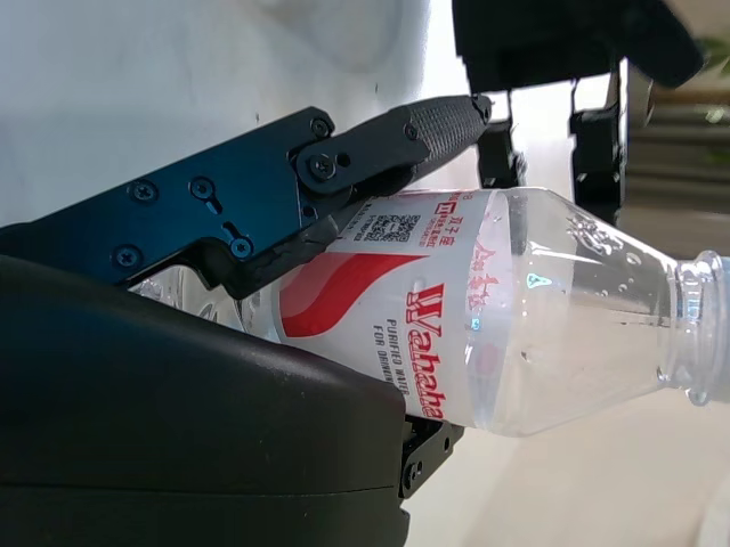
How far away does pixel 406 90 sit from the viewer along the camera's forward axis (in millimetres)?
240

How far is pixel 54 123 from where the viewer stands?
0.121m

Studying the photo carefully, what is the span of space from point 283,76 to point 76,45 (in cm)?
7.3

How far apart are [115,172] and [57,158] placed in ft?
0.051

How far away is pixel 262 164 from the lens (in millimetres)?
78

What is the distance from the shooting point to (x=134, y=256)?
0.067 metres

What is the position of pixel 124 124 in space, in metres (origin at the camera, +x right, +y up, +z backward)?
(-0.076, 0.045, -0.135)

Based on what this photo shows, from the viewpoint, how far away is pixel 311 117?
85 mm

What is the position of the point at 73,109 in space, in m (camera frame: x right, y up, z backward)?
(-0.084, 0.046, -0.123)

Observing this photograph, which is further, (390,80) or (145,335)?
(390,80)

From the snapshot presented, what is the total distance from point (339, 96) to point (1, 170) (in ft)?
0.428

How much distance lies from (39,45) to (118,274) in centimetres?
9.0

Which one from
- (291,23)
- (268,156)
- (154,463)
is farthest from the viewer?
(291,23)

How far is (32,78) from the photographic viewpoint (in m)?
0.115

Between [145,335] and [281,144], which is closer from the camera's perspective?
[145,335]

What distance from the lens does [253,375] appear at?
0.063 metres

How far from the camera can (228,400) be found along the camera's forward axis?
6.1 cm

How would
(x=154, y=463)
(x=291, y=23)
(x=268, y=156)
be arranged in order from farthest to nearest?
1. (x=291, y=23)
2. (x=268, y=156)
3. (x=154, y=463)

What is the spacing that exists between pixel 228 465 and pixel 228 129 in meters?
0.133

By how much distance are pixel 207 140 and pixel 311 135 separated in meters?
0.090

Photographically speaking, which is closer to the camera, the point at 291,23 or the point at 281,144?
the point at 281,144

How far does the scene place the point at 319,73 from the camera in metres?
0.190

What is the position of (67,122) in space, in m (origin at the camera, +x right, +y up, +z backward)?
(-0.085, 0.042, -0.123)
